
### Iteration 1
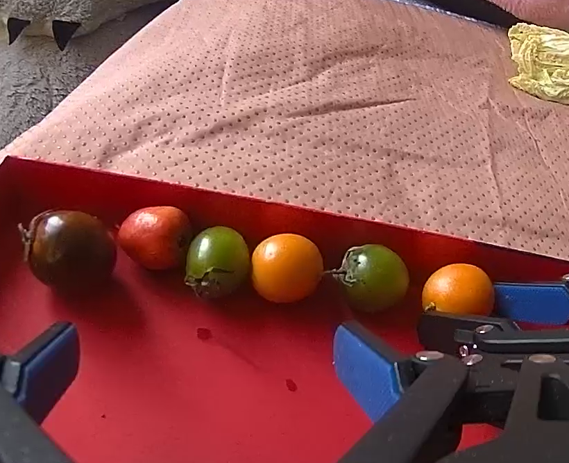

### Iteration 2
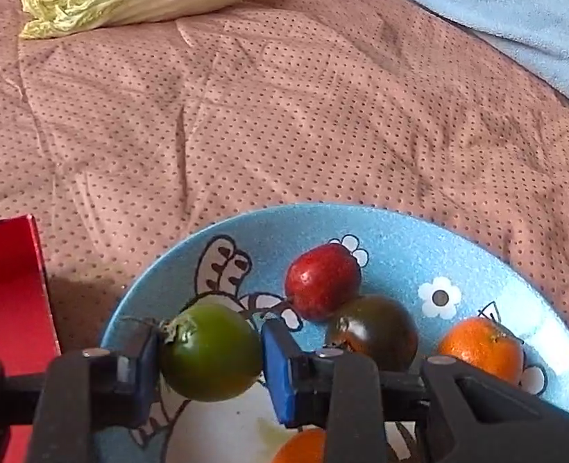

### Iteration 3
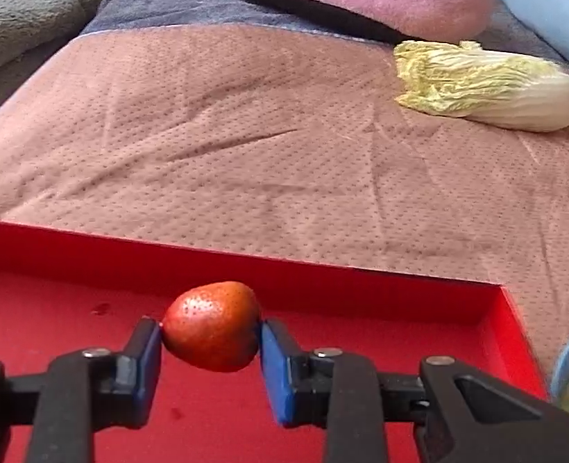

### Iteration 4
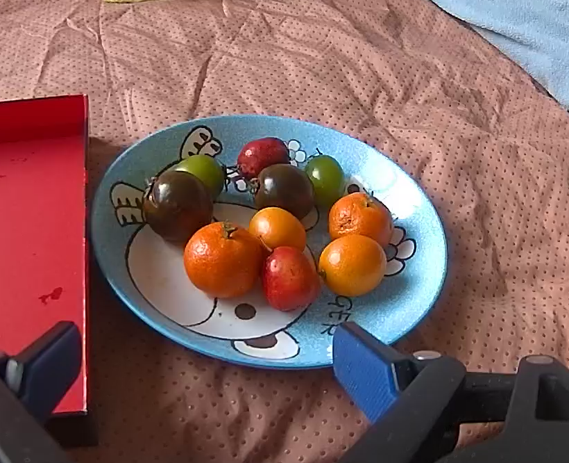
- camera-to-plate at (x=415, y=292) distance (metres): 0.274
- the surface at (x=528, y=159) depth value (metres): 0.376
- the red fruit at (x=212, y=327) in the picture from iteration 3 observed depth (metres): 0.147
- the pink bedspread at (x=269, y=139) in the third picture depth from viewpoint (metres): 0.389
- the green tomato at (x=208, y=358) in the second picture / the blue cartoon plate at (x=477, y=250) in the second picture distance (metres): 0.164
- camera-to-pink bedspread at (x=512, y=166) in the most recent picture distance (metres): 0.370
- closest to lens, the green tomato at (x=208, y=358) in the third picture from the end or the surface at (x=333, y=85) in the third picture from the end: green tomato at (x=208, y=358) in the third picture from the end
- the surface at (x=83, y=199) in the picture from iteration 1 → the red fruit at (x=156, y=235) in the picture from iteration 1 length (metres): 0.052
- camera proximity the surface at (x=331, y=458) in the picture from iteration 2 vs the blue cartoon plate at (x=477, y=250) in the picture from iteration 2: surface at (x=331, y=458) in the picture from iteration 2
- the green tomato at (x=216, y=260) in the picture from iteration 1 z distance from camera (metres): 0.216
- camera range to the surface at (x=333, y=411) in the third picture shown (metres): 0.085
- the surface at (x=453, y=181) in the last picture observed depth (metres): 0.353
